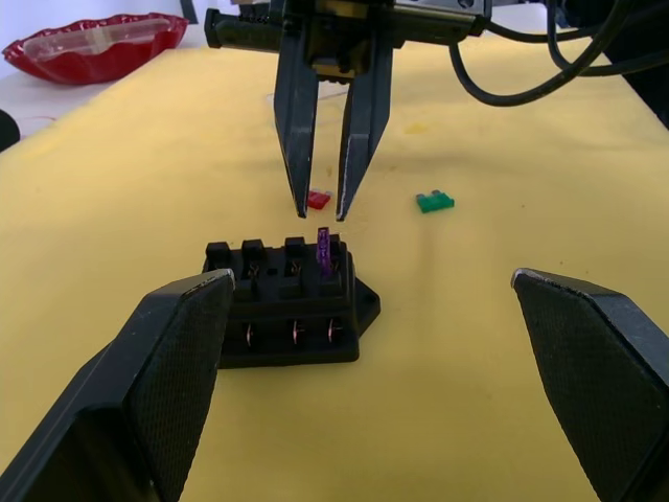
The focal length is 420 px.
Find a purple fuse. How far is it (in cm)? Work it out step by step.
Pixel: (323, 252)
Endpoints: (324, 227), (324, 273)
Apparent size = 273 − 227 = 46 px
Real size ≈ 1.8 cm
Depth = focal length × real size ÷ apparent size = 420 × 1.8 ÷ 46 = 16.4 cm
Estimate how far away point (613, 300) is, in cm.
7.3
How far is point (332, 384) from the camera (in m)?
0.150
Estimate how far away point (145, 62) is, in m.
0.556
